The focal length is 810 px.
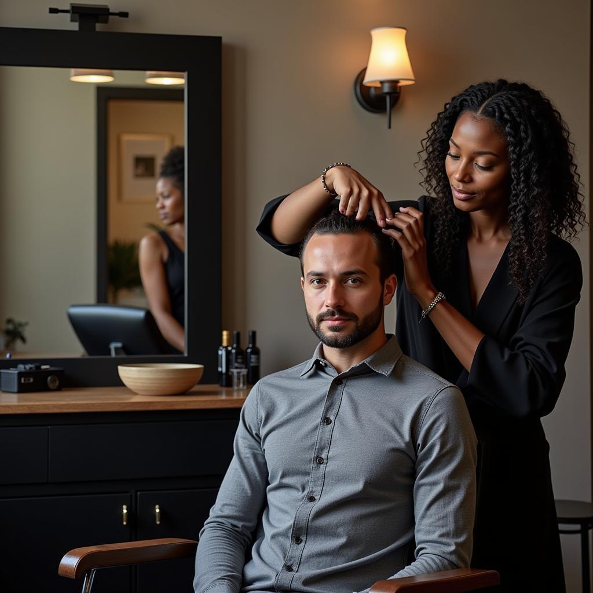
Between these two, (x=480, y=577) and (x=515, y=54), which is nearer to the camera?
(x=480, y=577)

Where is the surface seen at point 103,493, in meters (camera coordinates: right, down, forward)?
(-0.60, 0.61, 2.52)

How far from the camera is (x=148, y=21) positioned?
116 inches

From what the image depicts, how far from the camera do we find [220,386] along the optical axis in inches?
113

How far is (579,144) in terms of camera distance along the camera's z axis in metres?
3.19

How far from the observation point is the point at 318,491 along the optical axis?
167 cm

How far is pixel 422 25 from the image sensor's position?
312cm

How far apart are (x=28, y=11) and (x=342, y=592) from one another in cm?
227

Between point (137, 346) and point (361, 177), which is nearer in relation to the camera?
point (361, 177)

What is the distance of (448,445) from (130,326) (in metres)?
1.63

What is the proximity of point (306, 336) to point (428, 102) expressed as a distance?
102 centimetres

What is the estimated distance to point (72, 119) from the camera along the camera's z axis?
292 centimetres

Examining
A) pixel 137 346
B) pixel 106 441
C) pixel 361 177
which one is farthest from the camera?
pixel 137 346

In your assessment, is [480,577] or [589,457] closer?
[480,577]

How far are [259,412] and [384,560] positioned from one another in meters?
0.41

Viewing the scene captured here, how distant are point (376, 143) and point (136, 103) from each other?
909mm

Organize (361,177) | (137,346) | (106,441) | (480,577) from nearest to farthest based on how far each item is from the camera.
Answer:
(480,577), (361,177), (106,441), (137,346)

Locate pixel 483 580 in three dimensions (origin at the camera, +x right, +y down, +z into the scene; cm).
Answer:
(34, 52, 150)

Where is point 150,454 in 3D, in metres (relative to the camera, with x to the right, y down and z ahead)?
(-0.46, 0.49, 2.54)

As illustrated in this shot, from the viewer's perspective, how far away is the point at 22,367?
2738mm

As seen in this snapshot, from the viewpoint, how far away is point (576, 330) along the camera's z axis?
322cm

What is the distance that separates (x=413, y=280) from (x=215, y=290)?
1325 millimetres

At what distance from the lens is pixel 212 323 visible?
297cm
